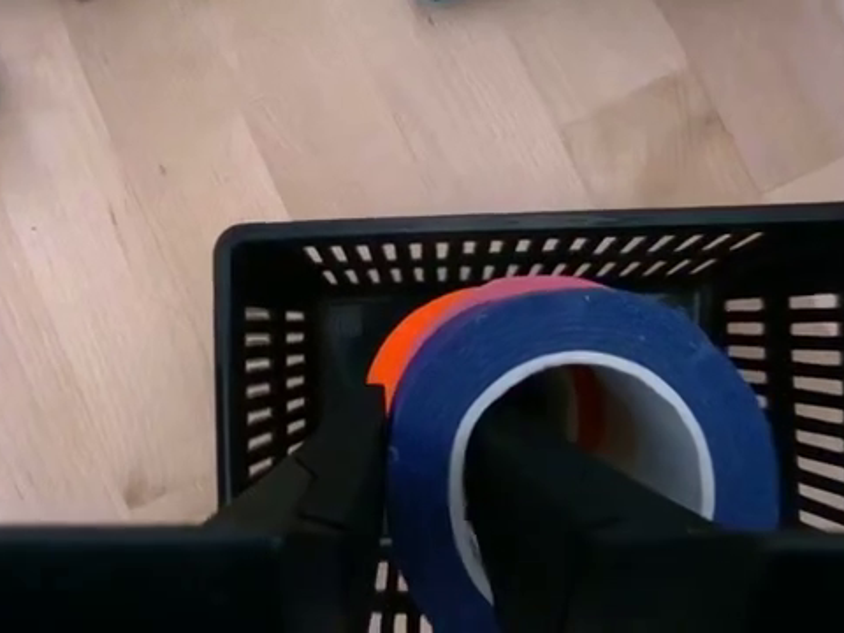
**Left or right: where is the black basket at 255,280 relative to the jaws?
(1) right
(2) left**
(2)

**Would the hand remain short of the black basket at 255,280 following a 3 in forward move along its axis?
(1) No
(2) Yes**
(1)

